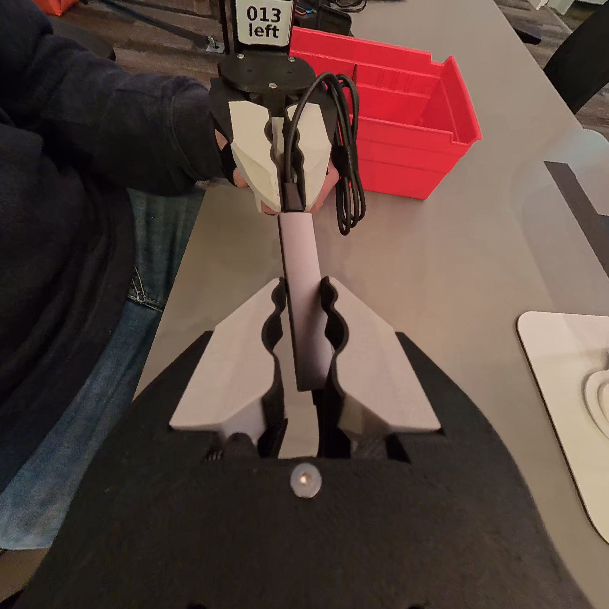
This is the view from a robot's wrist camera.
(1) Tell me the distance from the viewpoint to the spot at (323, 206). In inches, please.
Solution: Depth: 14.4 in.
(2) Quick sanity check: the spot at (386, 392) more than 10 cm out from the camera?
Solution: nope
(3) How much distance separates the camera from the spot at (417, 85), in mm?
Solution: Close to 418 mm.
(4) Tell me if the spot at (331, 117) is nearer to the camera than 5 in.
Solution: nope
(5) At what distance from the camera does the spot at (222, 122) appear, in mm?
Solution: Looks like 170 mm.
